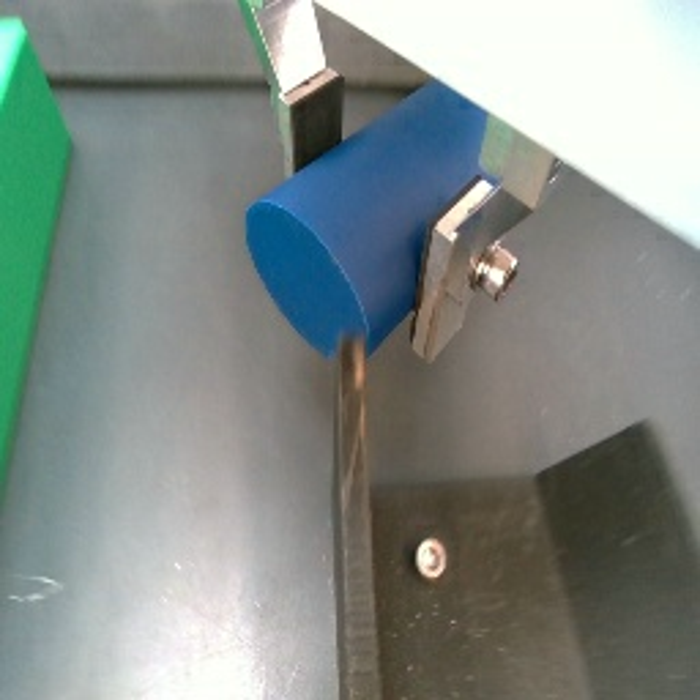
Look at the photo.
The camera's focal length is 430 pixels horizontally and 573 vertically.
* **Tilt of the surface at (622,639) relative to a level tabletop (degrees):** 50°
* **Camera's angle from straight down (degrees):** 36°
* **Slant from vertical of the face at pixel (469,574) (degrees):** 89°
